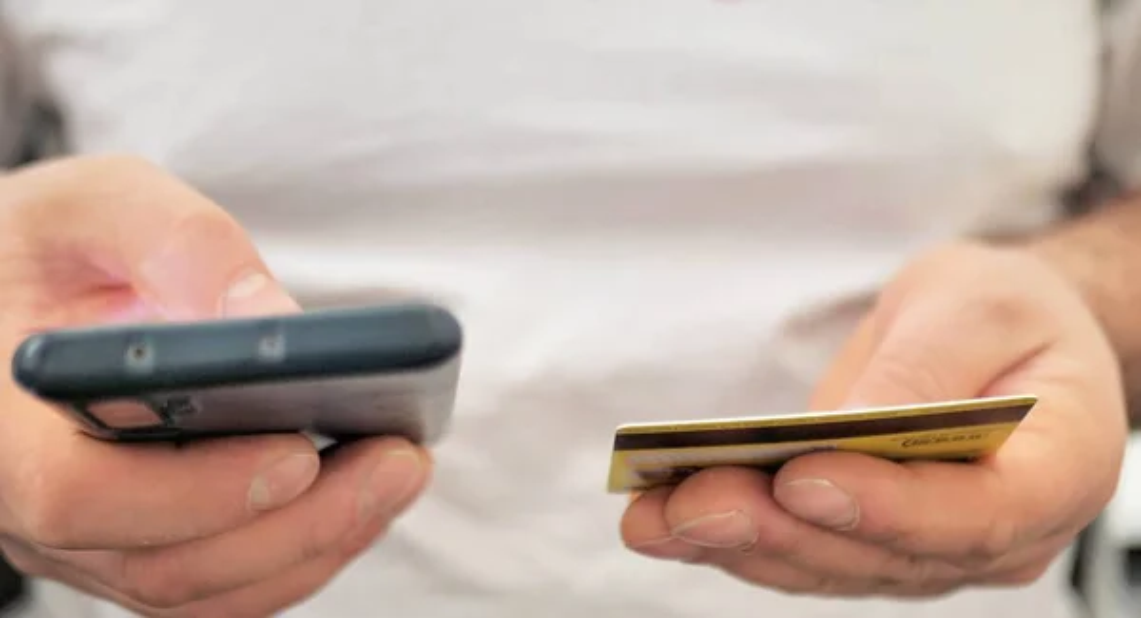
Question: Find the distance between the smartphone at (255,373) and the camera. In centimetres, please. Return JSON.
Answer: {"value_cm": 29.1}

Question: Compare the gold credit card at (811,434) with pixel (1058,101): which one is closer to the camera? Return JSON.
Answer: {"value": "gold credit card at (811,434)"}

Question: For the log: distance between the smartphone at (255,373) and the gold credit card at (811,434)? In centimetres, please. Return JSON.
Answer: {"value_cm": 11.4}

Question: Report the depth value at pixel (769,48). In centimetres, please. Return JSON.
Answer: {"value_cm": 44.3}

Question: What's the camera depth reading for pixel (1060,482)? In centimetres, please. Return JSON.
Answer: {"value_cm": 39.3}

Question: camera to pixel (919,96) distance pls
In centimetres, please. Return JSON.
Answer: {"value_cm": 45.0}

